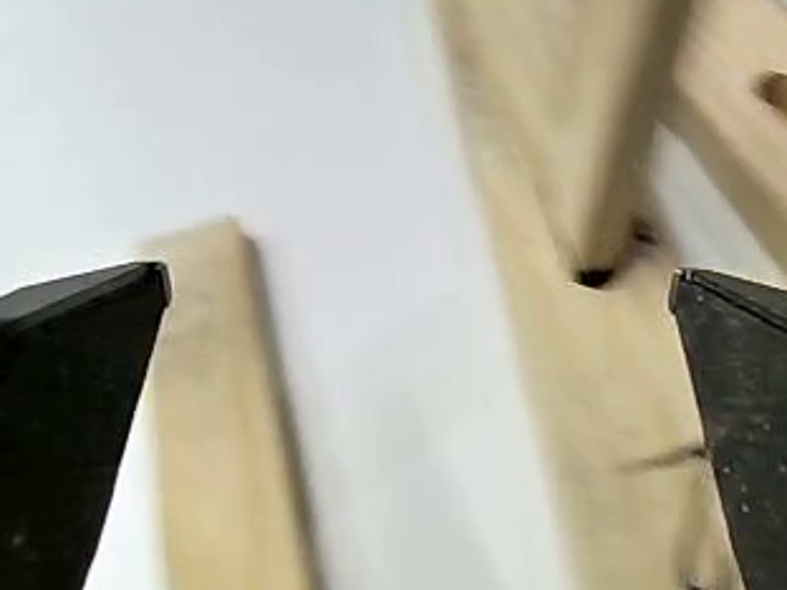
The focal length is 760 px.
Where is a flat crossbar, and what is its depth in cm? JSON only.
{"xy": [250, 523], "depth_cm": 14.3}
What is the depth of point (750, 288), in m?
0.088
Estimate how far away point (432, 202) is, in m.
0.195
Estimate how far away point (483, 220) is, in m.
0.191
